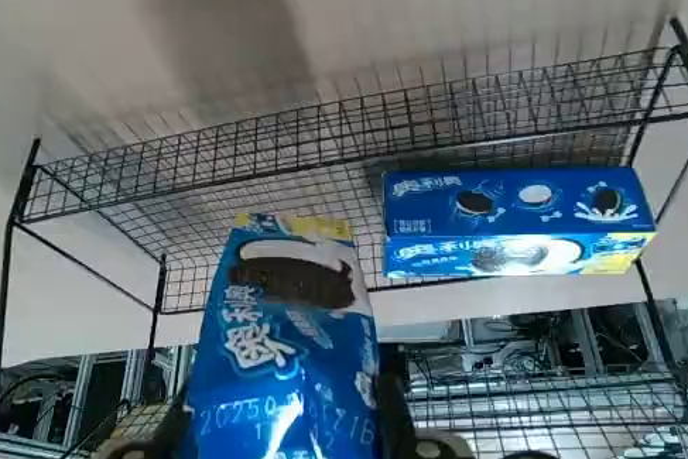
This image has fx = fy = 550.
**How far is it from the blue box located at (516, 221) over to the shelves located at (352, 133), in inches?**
4.7

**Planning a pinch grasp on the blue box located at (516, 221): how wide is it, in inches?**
3.0

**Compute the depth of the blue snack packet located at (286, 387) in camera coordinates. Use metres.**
0.128

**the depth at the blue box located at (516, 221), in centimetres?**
35.4

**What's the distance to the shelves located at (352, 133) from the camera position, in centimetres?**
35.6

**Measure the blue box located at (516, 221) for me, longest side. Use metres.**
0.171

